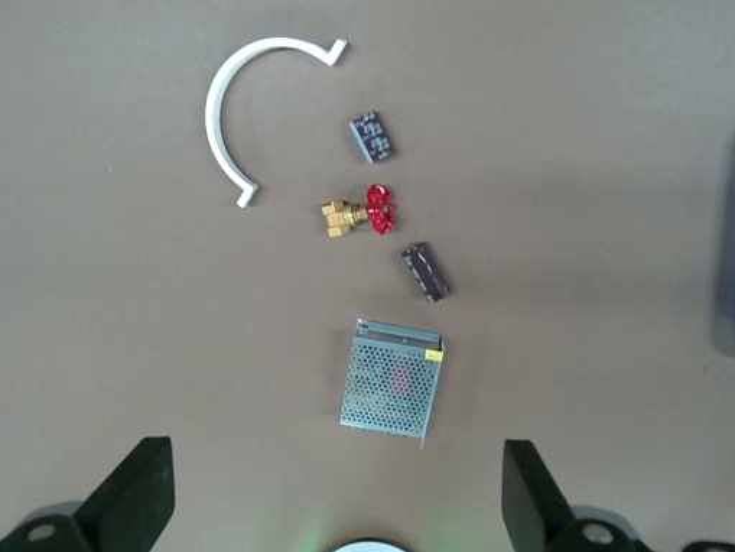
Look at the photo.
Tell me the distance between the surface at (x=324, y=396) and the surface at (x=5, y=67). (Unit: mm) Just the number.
504
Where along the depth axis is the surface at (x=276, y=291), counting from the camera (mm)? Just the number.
642
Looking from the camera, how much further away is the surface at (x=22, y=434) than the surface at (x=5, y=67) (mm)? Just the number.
129
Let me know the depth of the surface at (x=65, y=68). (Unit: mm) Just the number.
585
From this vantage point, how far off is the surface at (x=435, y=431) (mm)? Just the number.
680
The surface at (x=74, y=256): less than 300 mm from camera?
No.
